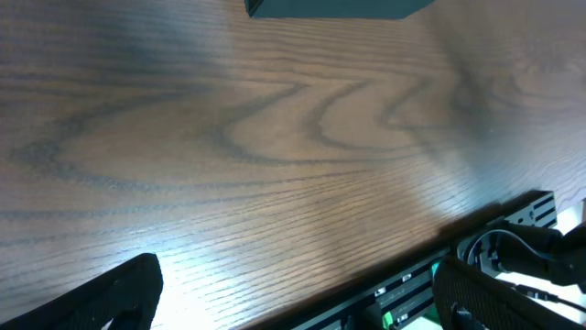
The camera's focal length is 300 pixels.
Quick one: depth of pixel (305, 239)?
279mm.

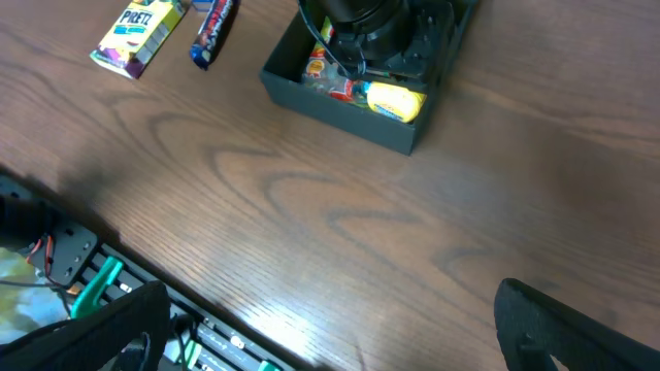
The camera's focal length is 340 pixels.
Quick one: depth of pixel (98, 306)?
400mm.

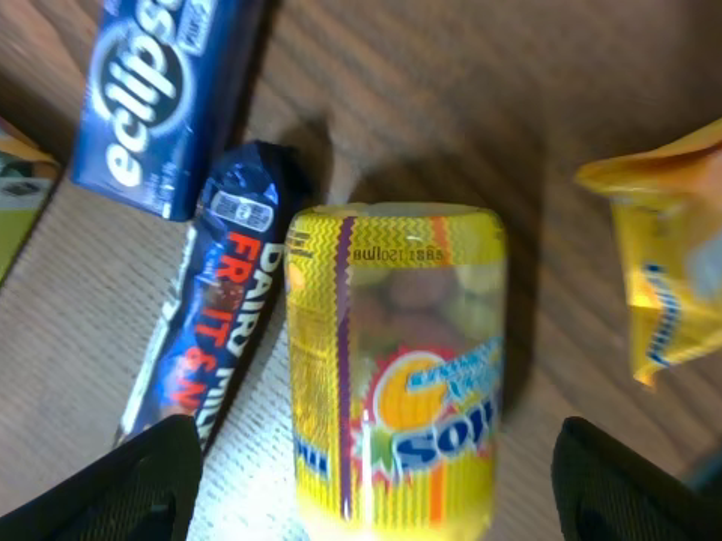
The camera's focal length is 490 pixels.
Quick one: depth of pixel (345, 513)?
114mm.

